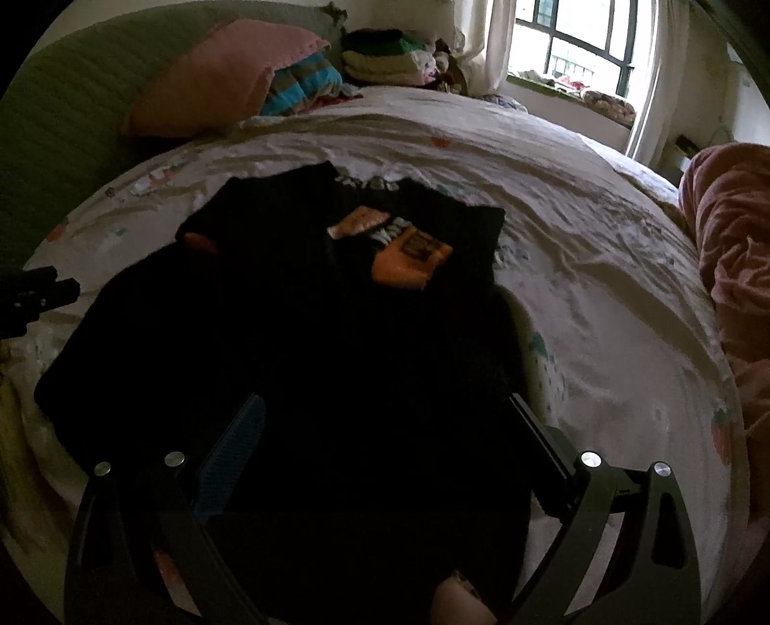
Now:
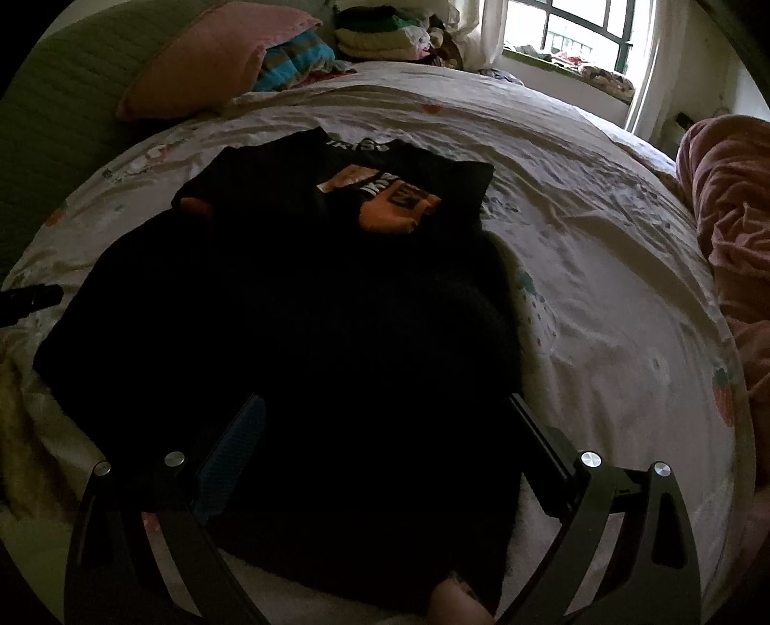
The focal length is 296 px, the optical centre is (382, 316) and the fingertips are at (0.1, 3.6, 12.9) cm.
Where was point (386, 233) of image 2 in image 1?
[399, 288]
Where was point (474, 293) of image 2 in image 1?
[486, 355]
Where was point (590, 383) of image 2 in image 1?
[595, 442]
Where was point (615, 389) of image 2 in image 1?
[618, 444]
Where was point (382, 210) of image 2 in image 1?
[395, 263]
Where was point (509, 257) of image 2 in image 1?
[521, 315]
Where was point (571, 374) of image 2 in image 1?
[577, 434]
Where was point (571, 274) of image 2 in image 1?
[580, 327]
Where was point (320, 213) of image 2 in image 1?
[330, 263]
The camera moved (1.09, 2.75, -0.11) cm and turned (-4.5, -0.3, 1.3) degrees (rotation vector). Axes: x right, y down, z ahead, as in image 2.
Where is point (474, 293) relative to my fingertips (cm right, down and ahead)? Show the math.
Same point in image 1: (486, 355)
Lens distortion: too large to triangulate
Estimated depth ≈ 20.6 cm
Right of the camera ≈ 6.6 cm
Down from the camera ≈ -1.7 cm
From the fingertips = (right, down, depth) - fingertips = (6.6, -1.7, 20.6) - (0.1, 3.6, 12.9) = (6.5, -5.3, 7.7) cm
Is that point where the fingertips would close? no
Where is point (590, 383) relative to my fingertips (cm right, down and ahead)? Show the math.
Same point in image 1: (595, 442)
Lens distortion: too large to triangulate
Estimated depth ≈ 16.3 cm
Right of the camera ≈ 14.3 cm
Down from the camera ≈ 4.6 cm
From the fingertips = (right, down, depth) - fingertips = (14.3, 4.6, 16.3) - (0.1, 3.6, 12.9) = (14.2, 1.0, 3.4) cm
Is that point where the fingertips would close? no
